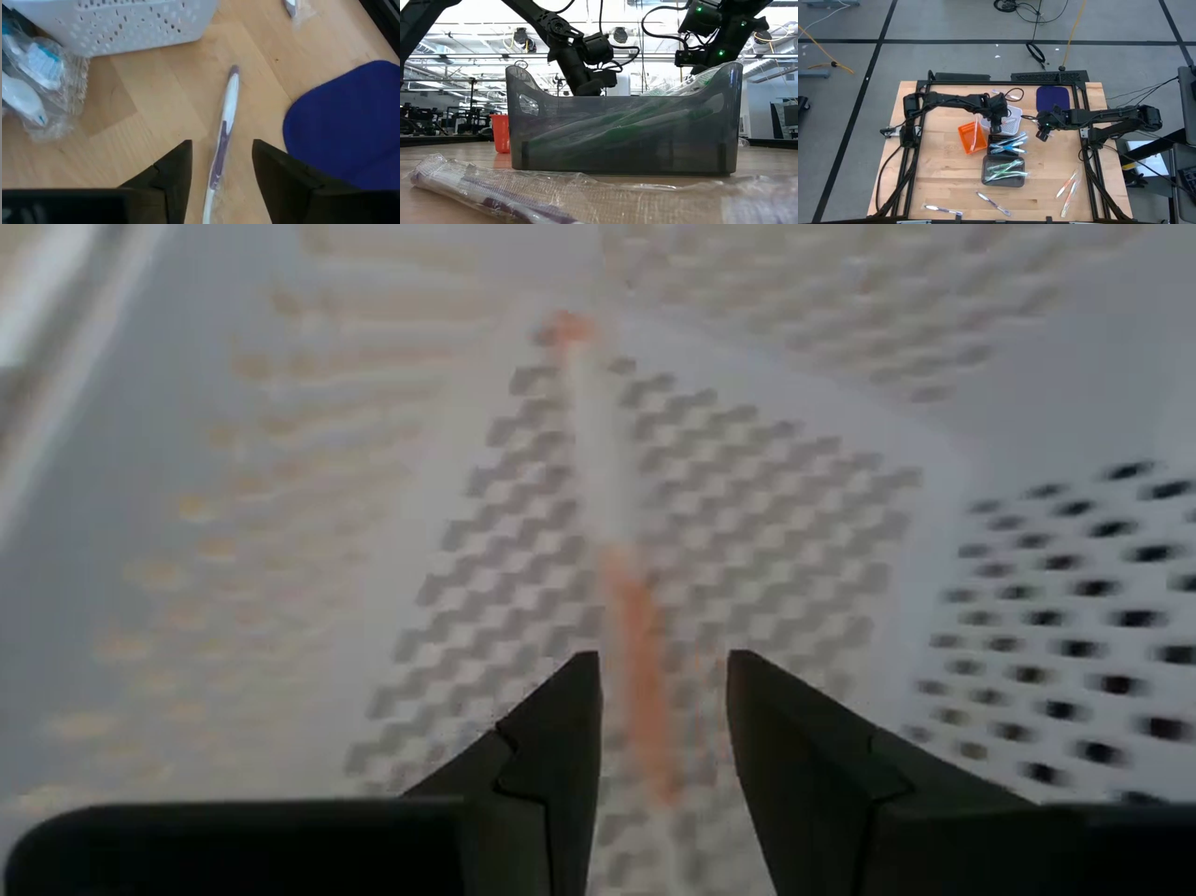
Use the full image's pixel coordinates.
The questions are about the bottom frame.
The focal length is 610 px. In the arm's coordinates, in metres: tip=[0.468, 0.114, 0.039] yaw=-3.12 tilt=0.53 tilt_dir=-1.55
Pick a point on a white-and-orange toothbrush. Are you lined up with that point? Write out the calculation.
White-and-orange toothbrush: pixel (626, 608)
Going straight down, the gripper lands at: (646, 672)
Offset right in the image ≈ -0.004 m
Offset up in the image ≈ 0.015 m
Image right, in the arm's axes = (cos(yaw), sin(yaw)) = (cos(-3.12), sin(-3.12)) = (-1.000, -0.022)
Image up, in the arm's axes = (-sin(yaw), cos(yaw)) = (0.022, -1.000)
Move = offset right × image right + offset up × image up = -0.004 × (-1.000, -0.022) + 0.015 × (0.022, -1.000) = (0.004, -0.015) m
Target = tip + move = (0.468, 0.114) + (0.004, -0.015) = (0.472, 0.099) m
Length of the move = √(0.004² + (-0.015)²) = 0.016 m
Lined up (within 0.02 m)? 0.016 < 0.02, so yes
